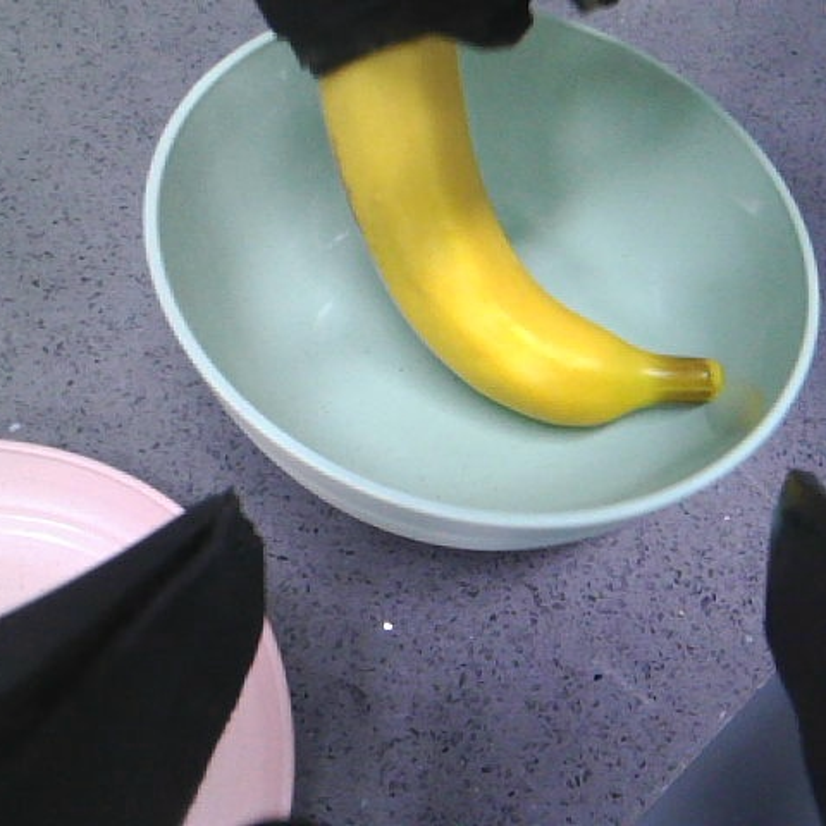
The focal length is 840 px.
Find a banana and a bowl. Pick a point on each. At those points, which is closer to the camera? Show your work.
Banana: at (513, 343), depth ~ 26.6 cm
Bowl: at (639, 202), depth ~ 32.0 cm
Compare the depths: 26.6 < 32.0
Closer: banana
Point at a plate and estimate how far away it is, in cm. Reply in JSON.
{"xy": [66, 511], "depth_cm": 25.4}
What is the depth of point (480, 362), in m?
0.268
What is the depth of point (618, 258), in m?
0.329
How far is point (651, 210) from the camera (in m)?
0.318
